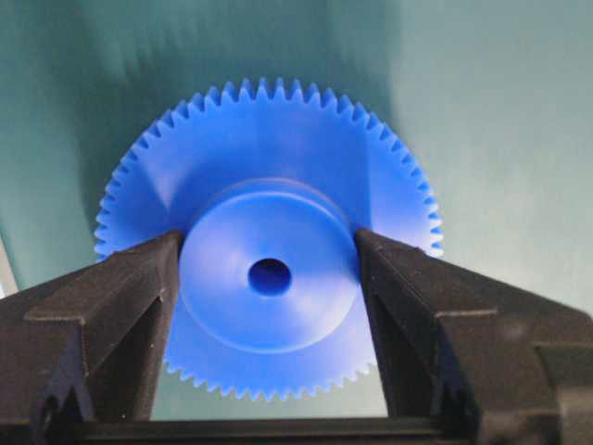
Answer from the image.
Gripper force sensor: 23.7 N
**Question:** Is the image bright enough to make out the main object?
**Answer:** Yes, the lighting is bright enough to see the main object clearly.

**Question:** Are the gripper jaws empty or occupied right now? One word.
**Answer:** Occupied

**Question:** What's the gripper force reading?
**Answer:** The gripper force sensor reads 23.7 N.

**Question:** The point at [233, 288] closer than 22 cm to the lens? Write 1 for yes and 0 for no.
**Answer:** 1

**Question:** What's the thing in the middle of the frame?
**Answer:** It's a blue plastic gear with a raised round hub and a hole in its center.

